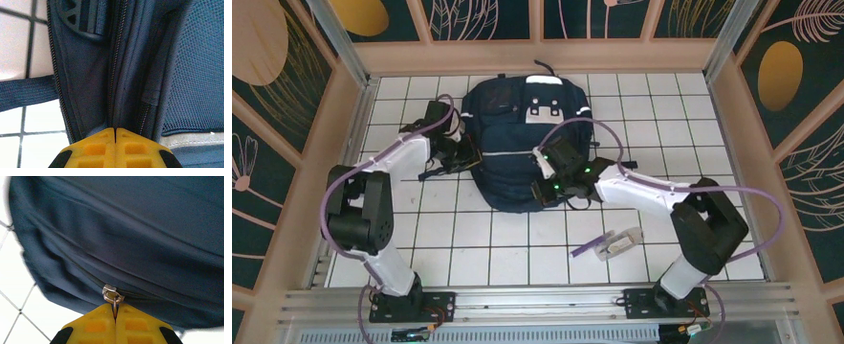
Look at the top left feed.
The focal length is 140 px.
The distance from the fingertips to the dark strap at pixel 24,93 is 82 mm.
